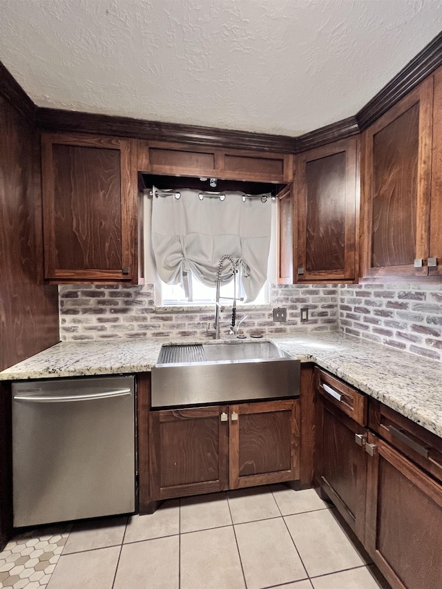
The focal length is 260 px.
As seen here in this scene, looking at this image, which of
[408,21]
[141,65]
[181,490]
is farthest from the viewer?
[181,490]

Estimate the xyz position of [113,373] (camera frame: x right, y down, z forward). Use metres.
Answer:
(-0.59, 0.43, 1.43)

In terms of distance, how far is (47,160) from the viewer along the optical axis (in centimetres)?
163

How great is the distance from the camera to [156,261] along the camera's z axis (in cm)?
205

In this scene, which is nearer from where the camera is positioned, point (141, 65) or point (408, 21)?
point (408, 21)

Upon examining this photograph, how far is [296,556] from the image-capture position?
131 centimetres

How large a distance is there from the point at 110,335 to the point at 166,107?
1.59 m

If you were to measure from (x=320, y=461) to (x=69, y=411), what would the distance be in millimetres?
1531

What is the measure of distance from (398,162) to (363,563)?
2027 mm

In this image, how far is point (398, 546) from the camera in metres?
1.05

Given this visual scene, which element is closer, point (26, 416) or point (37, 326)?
point (26, 416)

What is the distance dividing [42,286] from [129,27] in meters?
1.46

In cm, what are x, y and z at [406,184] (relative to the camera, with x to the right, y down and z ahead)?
(94, -56, 132)

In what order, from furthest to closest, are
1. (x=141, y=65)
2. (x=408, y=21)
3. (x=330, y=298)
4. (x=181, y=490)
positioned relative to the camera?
1. (x=330, y=298)
2. (x=181, y=490)
3. (x=141, y=65)
4. (x=408, y=21)

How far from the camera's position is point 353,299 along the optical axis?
2129 mm

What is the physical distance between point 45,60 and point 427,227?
1.95 metres

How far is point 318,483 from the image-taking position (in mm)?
1677

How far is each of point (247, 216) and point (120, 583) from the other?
2.30 meters

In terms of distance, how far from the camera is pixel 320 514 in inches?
60.6

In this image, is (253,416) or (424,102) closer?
(424,102)

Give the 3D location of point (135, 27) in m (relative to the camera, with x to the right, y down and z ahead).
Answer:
(-0.35, -1.08, 1.05)

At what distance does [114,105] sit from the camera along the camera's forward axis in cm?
153

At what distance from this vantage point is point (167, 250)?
6.78 feet
